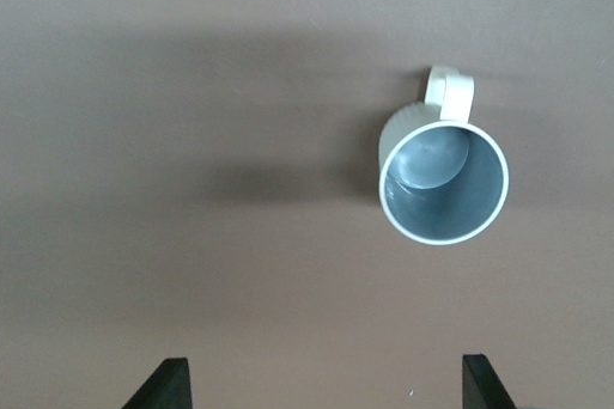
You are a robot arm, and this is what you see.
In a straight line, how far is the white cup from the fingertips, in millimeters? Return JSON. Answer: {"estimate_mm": 266}
